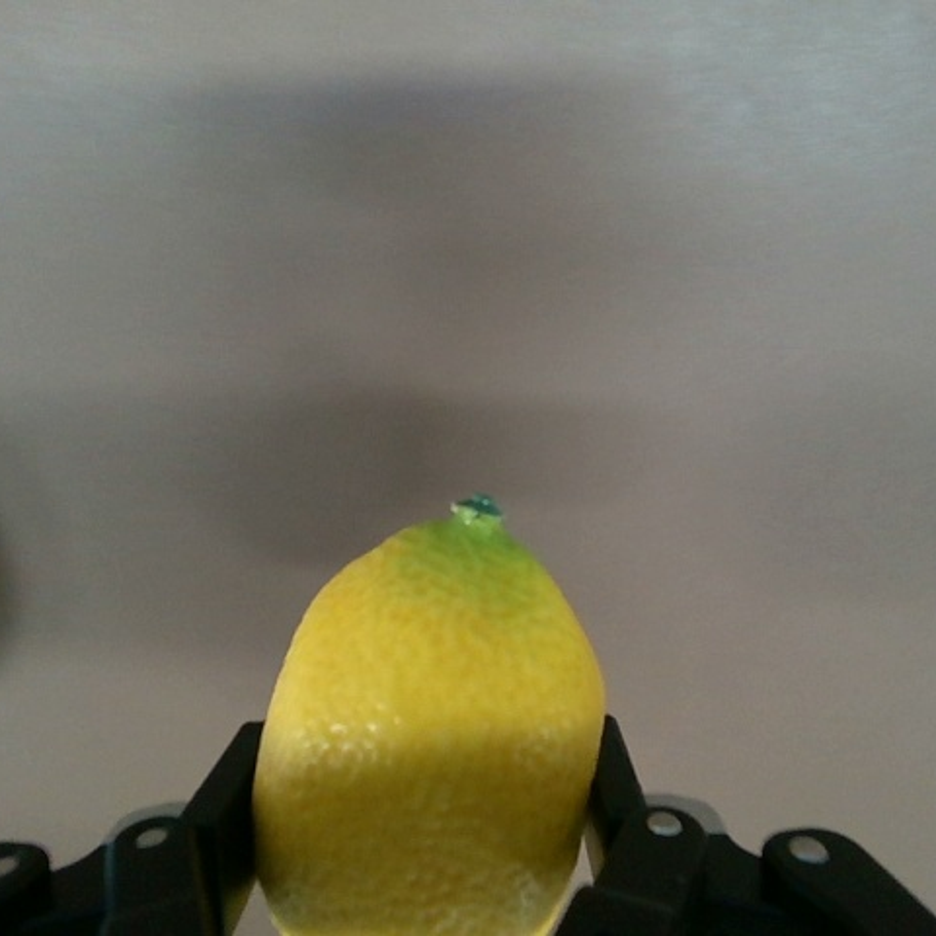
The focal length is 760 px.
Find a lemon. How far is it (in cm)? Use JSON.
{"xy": [428, 751], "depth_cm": 11.7}
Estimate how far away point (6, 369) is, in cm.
30.1
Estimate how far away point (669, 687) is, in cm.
32.0
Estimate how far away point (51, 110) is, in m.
0.25
